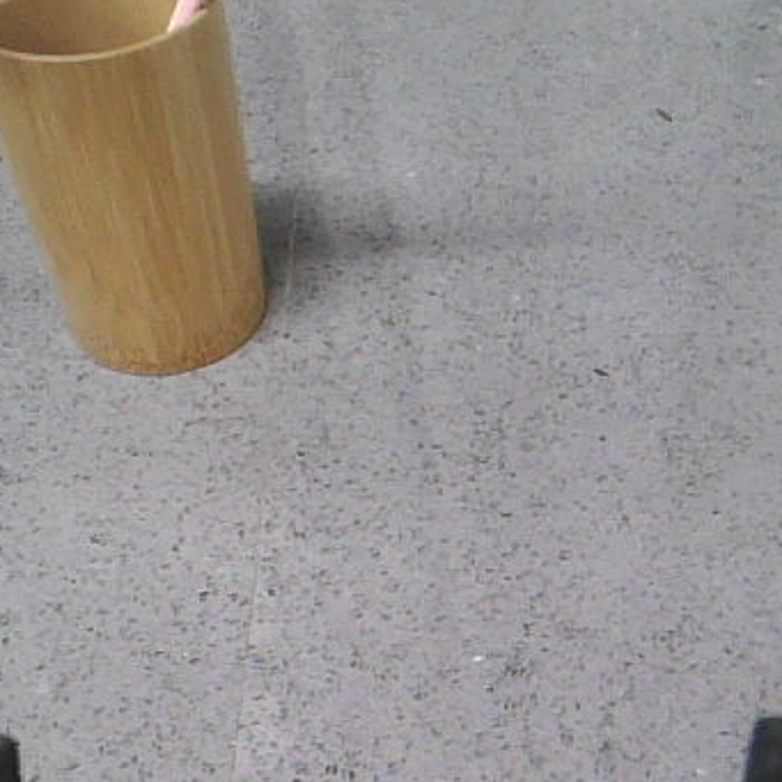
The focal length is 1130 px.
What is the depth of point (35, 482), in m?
0.402
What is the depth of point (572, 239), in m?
0.477
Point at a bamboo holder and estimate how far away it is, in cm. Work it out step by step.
Pixel: (115, 106)
Edges: (16, 185), (243, 151)
Apparent size = √((243 - 16)² + (185 - 151)²) = 230 px
Actual size ≈ 7.6 cm
Depth = focal length × actual size / apparent size = 1130 × 7.6 / 230 = 37.3 cm
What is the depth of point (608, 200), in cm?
49.3
